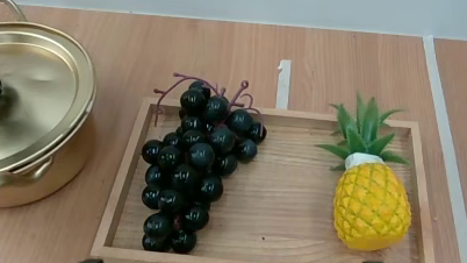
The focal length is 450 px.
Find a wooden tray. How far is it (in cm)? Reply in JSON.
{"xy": [271, 235], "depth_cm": 37.1}
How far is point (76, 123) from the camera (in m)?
0.345
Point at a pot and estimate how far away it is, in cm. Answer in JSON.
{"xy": [5, 154], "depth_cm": 32.7}
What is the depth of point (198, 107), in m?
0.387
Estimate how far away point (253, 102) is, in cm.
46.2
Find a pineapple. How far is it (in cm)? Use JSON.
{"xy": [371, 201], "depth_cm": 32.7}
